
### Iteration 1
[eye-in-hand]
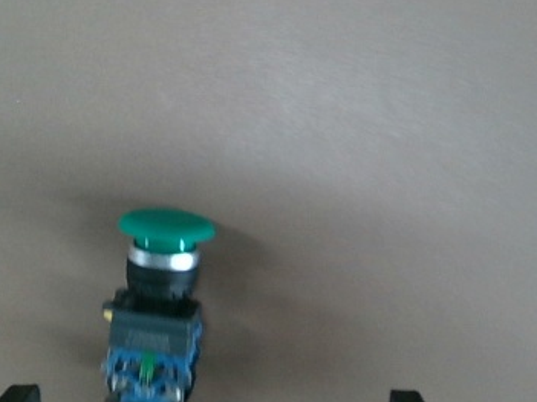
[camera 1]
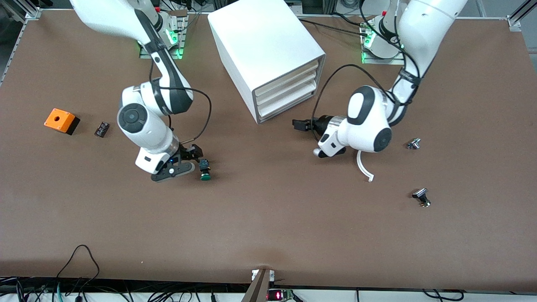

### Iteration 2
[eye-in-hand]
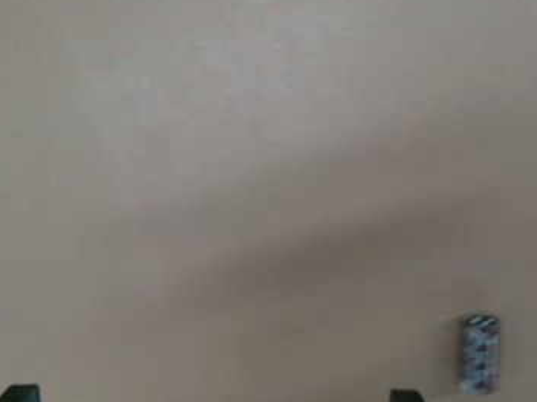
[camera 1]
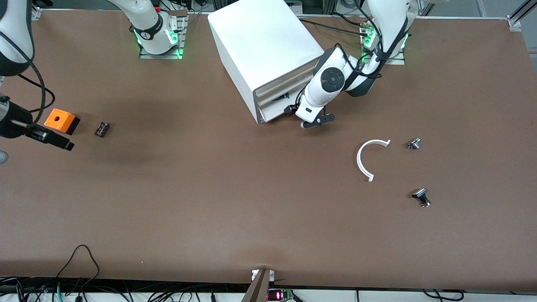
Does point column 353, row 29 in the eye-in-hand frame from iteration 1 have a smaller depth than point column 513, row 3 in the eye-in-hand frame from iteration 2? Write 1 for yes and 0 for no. 1
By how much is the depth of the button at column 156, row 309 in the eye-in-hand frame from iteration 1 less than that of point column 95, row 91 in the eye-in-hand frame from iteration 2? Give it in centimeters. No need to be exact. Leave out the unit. 26
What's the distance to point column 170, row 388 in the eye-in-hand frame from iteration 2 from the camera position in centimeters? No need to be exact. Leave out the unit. 54
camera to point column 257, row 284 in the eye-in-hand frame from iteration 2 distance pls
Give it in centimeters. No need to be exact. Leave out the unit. 52
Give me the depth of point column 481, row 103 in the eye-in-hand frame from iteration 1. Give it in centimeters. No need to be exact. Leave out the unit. 25
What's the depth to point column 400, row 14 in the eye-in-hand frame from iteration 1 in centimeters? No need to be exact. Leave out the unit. 25
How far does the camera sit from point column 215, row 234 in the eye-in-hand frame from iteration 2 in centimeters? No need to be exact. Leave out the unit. 52
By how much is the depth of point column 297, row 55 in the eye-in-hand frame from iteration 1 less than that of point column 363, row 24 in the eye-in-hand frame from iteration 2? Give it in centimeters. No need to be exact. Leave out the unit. 23
